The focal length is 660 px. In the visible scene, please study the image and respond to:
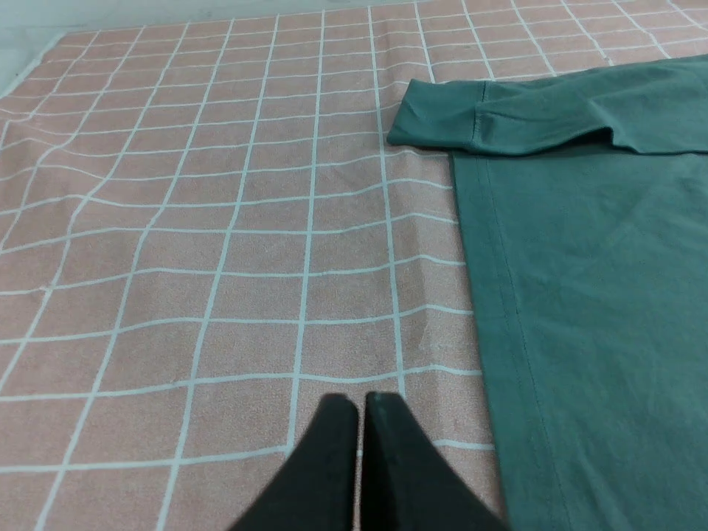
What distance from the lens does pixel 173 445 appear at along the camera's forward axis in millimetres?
269

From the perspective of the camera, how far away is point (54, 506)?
0.251 m

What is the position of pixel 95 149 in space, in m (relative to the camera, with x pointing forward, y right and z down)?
(0.477, -0.185, -0.083)

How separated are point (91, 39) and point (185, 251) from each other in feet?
1.312

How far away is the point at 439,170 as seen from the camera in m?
0.426

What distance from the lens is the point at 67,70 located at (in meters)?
0.602

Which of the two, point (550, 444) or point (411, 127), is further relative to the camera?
point (411, 127)

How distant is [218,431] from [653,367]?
0.186 meters

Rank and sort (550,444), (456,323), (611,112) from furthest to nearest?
(611,112) → (456,323) → (550,444)

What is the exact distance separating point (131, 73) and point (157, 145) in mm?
150

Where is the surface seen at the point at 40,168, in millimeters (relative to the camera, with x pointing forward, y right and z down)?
(449, -211, -65)

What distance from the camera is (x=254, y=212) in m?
0.400

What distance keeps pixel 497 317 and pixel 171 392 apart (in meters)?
0.153

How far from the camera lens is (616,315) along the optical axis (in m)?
0.313

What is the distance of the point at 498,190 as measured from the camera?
1.319ft

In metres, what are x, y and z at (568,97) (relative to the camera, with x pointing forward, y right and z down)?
(0.468, 0.150, -0.117)

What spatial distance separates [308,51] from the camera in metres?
0.598

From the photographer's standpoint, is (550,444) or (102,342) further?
(102,342)

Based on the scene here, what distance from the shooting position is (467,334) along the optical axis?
31.0cm

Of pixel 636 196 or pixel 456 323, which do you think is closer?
pixel 456 323

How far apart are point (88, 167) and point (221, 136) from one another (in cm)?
9.3

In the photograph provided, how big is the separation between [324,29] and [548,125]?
28.0 centimetres

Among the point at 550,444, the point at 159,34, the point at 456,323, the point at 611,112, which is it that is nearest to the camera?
the point at 550,444
